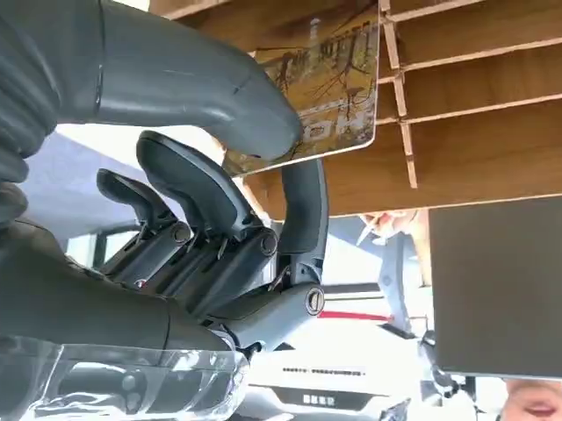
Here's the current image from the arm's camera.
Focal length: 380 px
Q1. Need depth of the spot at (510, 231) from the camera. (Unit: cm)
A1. Approximately 29.8 cm.

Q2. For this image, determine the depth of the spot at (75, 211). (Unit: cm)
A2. Close to 307.1 cm.

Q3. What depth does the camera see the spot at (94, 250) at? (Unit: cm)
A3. The camera is 370.3 cm from the spot at (94, 250).

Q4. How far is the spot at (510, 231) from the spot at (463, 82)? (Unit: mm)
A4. Roughly 165 mm.

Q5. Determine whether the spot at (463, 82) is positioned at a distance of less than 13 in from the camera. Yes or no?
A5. yes

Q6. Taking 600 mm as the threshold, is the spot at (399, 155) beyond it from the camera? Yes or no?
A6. no

